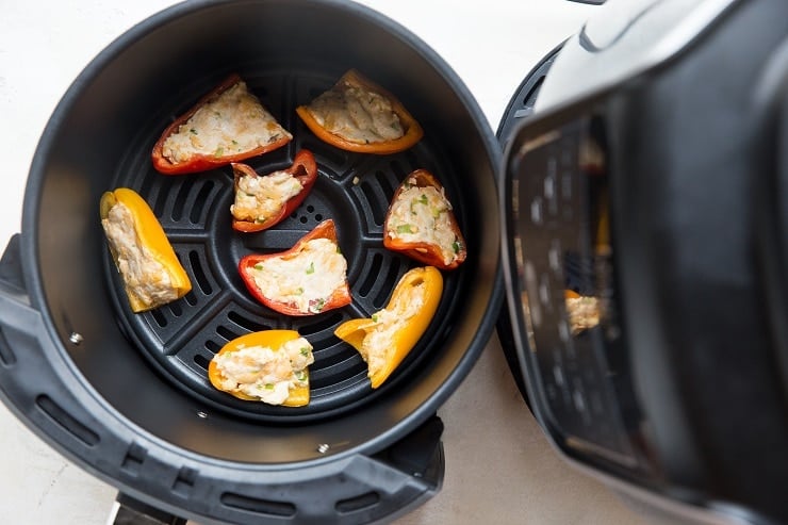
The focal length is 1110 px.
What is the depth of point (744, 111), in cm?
37.0
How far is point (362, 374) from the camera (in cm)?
56.5
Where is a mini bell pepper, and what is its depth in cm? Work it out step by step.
Position in the image: (218, 131)
Edge pixels: (151, 158), (269, 113)
Size in pixels = √((269 - 151)² + (158 - 113)²) = 126 px
Real size ≈ 6.5 cm
Depth = focal length · real size / size in pixels = 1110 · 6.5 / 126 = 57.3 cm
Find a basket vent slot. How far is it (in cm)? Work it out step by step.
Position in the image: (259, 505)
Edge pixels: (222, 498), (295, 511)
Size in pixels = √((295 - 222)² + (511 - 498)²) = 74 px
Real size ≈ 3.2 cm
Depth = focal length · real size / size in pixels = 1110 · 3.2 / 74 = 48.0 cm
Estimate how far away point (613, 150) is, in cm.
38.2
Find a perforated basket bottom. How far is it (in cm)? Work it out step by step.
Position in the image: (224, 250)
Edge pixels: (153, 362), (428, 138)
Size in pixels = √((428 - 153)² + (362 - 138)²) = 355 px
Real size ≈ 18.3 cm
Depth = focal length · real size / size in pixels = 1110 · 18.3 / 355 = 57.2 cm
